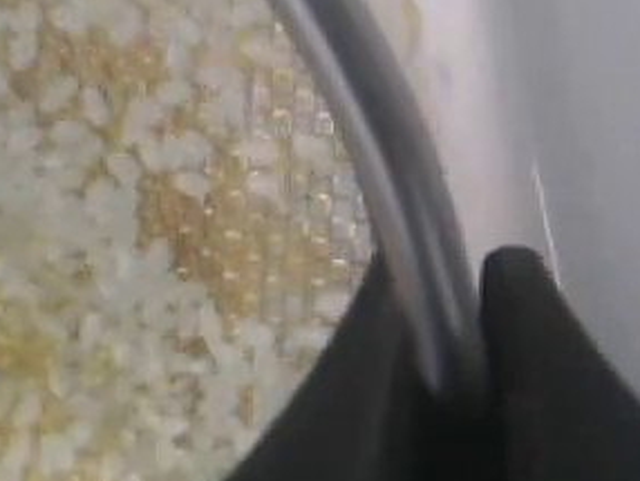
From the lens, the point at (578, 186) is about 18 cm away.
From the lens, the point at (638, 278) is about 18 cm away.
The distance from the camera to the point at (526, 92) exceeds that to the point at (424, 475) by 9 cm.
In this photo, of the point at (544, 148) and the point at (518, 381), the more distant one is the point at (544, 148).
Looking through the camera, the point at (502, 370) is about 10 cm away.
